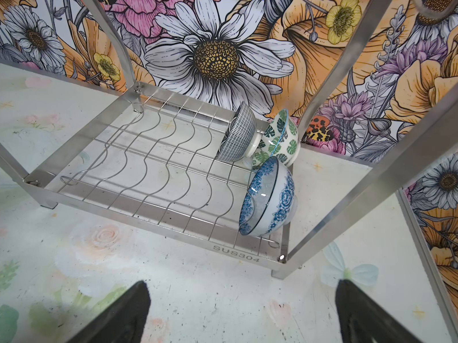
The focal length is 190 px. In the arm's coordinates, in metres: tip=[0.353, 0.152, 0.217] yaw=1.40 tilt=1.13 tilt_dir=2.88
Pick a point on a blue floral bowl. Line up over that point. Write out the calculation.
Blue floral bowl: at (270, 204)
Spot straight below the gripper: (214, 322)
Gap right in the image ≈ 0.051 m
Gap up in the image ≈ 0.102 m
Image right, in the arm's axes = (cos(yaw), sin(yaw)) = (cos(1.40), sin(1.40)) = (0.170, 0.985)
Image up, in the arm's axes = (-sin(yaw), cos(yaw)) = (-0.985, 0.170)
Move = gap right · image right + gap up · image up = 0.051 · (0.170, 0.985) + 0.102 · (-0.985, 0.170) = (-0.092, 0.068) m
Goal = tip + move = (0.353, 0.152) + (-0.092, 0.068) = (0.261, 0.220) m
Length of the move = √((-0.092)² + 0.068²) = 0.114 m
Lined up before moving (within 0.02 m)? 0.114 ≥ 0.02, so no
